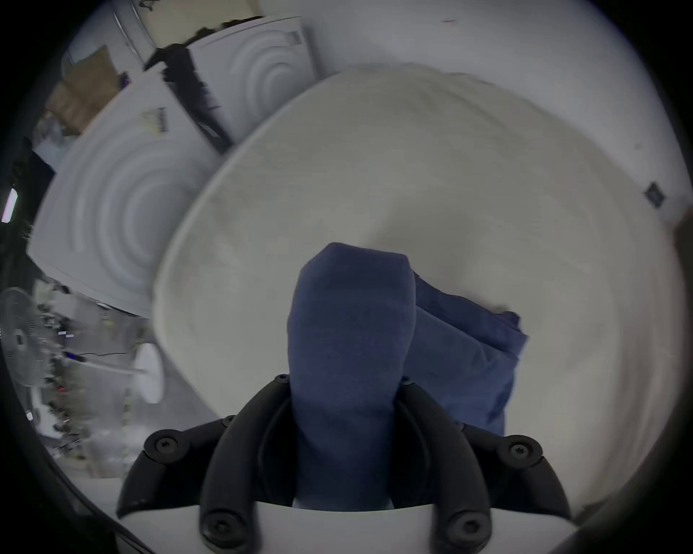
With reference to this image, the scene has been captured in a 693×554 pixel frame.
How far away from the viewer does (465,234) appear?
213mm

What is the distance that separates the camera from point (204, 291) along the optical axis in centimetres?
25.6

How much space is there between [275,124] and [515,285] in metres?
0.56

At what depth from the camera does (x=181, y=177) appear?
41.6 centimetres

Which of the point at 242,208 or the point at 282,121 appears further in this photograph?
the point at 282,121

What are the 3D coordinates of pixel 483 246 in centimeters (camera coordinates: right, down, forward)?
(15.9, -3.6, 20.4)

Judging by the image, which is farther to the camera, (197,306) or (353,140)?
(353,140)

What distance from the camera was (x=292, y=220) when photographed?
0.26 metres

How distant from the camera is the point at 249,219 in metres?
0.28

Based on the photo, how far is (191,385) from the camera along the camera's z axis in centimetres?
21.9

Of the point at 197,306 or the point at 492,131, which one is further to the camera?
the point at 492,131

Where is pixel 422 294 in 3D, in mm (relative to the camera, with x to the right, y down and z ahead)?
(74, 16, 190)

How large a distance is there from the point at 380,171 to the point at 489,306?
0.23 meters

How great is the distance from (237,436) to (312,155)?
366mm

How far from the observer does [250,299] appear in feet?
0.77

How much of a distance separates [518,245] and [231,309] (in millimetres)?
373

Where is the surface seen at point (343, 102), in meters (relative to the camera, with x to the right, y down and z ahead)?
(-0.009, -0.422, 0.376)

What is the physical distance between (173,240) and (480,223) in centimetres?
52.6

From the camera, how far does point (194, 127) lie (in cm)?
37.1

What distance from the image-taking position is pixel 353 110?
34.9 centimetres

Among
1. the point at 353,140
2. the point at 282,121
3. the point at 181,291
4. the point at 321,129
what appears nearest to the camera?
the point at 181,291

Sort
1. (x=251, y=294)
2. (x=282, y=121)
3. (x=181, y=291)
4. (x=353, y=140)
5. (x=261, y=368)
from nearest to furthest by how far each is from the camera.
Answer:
(x=261, y=368) → (x=251, y=294) → (x=181, y=291) → (x=353, y=140) → (x=282, y=121)

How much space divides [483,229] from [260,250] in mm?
286
